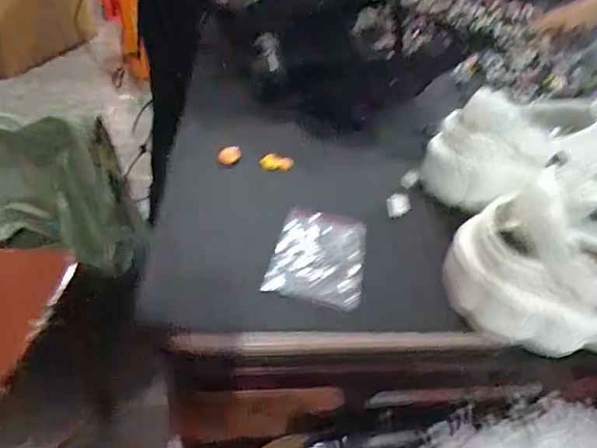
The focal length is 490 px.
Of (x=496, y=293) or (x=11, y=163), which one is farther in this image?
(x=11, y=163)

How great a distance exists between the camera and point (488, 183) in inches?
18.25

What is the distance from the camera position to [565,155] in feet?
1.452

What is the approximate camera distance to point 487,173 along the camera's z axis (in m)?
0.458

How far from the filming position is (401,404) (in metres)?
0.406

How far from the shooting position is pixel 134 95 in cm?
202.0

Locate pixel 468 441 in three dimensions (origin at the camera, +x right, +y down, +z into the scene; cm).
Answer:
(13.2, 16.9, 38.1)

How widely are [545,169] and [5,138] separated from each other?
1.296 metres

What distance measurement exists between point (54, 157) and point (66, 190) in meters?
0.088

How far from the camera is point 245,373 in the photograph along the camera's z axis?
0.364 metres

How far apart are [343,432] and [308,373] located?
0.078 metres

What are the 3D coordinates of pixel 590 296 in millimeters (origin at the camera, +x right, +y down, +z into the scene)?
(189, 47, 318)

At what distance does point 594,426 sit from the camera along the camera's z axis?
0.395 m

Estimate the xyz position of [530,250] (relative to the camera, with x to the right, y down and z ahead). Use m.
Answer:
(0.156, 0.018, 0.332)

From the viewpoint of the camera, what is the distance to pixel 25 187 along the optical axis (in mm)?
1259

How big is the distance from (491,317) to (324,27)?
68.2 cm

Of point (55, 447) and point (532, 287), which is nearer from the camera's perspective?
point (532, 287)

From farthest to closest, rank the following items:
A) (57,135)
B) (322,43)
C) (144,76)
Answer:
(144,76), (57,135), (322,43)

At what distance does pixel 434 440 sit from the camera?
1.251 ft

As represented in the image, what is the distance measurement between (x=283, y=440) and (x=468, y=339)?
0.173 meters

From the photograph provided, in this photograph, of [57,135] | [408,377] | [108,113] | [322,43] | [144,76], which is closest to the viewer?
[408,377]

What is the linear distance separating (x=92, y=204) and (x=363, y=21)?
814 millimetres
